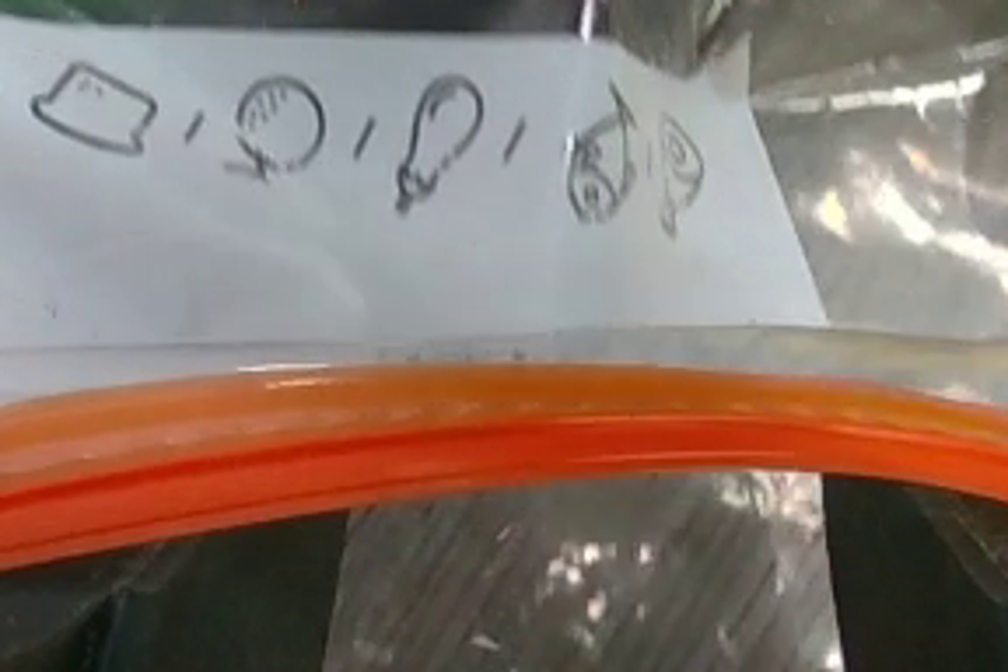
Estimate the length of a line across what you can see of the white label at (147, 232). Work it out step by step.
Actual span ≈ 2.8 cm
Opposite edges: (136, 28), (153, 343)
Span in the image = √((153 - 136)² + (343 - 28)²) = 315 px
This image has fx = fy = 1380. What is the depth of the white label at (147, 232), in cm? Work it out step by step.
Depth = focal length · actual span / span in the image = 1380 · 2.8 / 315 = 12.3 cm
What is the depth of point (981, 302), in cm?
17.7
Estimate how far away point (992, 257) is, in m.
0.179
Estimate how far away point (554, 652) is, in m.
0.167
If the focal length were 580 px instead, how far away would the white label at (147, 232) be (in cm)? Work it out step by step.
Depth = focal length · actual span / span in the image = 580 · 2.8 / 315 = 5.2 cm
